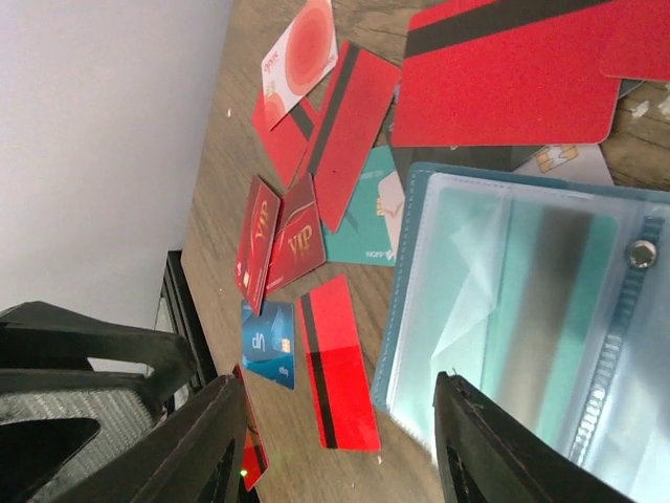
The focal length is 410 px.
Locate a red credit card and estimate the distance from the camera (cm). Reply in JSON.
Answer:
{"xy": [335, 367], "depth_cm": 21.6}

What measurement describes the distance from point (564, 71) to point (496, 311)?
75mm

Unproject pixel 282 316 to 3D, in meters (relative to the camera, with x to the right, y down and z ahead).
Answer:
(-0.033, 0.043, 0.267)

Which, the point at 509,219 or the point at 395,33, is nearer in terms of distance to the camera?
the point at 509,219

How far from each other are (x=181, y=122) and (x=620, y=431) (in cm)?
46.6

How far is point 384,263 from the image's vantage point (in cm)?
18.3

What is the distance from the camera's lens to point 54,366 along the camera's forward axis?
151 mm

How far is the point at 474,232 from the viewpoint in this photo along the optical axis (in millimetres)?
142

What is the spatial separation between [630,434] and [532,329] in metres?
0.035

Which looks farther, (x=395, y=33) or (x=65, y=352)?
(x=395, y=33)

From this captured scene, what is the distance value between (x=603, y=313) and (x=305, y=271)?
15.8 cm

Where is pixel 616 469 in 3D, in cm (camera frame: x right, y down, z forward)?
(7.4, 5.7, 10.5)

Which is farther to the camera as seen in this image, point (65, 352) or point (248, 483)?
point (248, 483)

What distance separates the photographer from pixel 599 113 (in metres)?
0.108

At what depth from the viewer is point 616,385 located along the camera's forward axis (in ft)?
0.349

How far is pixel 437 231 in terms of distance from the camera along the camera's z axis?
156 mm

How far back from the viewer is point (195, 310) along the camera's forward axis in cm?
47.1

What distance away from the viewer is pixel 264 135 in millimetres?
292
